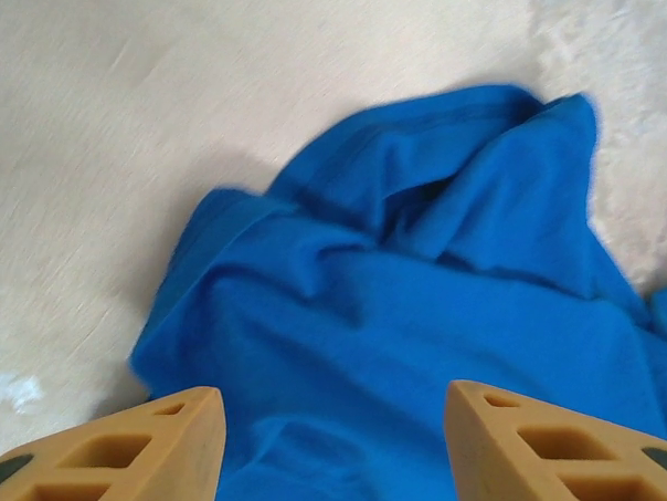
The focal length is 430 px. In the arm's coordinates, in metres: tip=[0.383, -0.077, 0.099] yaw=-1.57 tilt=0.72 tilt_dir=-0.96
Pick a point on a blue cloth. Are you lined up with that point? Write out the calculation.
Blue cloth: at (421, 252)
Spot straight below the gripper: (219, 334)
Offset right in the image ≈ 0.087 m
Offset up in the image ≈ 0.025 m
Image right, in the arm's axes = (cos(yaw), sin(yaw)) = (cos(-1.57), sin(-1.57)) = (0.001, -1.000)
Image up, in the arm's axes = (-sin(yaw), cos(yaw)) = (1.000, 0.001)
Move = offset right × image right + offset up × image up = 0.087 × (0.001, -1.000) + 0.025 × (1.000, 0.001) = (0.025, -0.087) m
Target = tip + move = (0.383, -0.077) + (0.025, -0.087) = (0.408, -0.164) m
Distance to move = √(0.025² + (-0.087)²) = 0.091 m
Lined up (within 0.02 m)? 0.091 ≥ 0.02, so no
